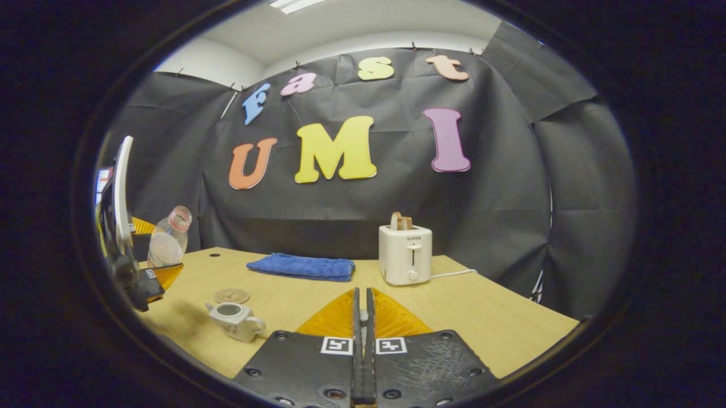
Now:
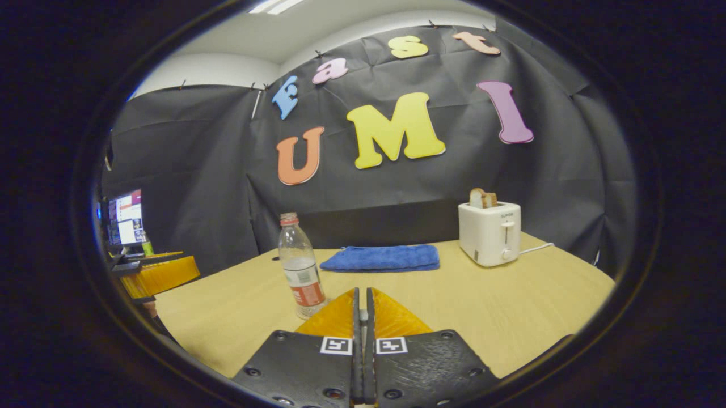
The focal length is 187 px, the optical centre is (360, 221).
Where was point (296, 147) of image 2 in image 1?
[249, 154]
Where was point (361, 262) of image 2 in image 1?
[281, 266]
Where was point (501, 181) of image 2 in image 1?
[429, 207]
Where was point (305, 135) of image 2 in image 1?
[259, 143]
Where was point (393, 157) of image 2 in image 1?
[328, 176]
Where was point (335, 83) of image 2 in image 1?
[298, 98]
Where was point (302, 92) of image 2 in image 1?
[269, 101]
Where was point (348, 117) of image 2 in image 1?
[298, 132]
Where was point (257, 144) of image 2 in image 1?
[218, 145]
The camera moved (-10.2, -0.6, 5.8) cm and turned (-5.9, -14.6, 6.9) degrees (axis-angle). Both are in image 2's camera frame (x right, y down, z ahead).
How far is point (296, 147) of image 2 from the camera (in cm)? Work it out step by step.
In image 1: (249, 154)
Lens distortion: too large to triangulate
Depth ≈ 87.0 cm
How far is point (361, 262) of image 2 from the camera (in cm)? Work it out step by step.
In image 1: (281, 266)
Lens distortion: too large to triangulate
Depth ≈ 55.4 cm
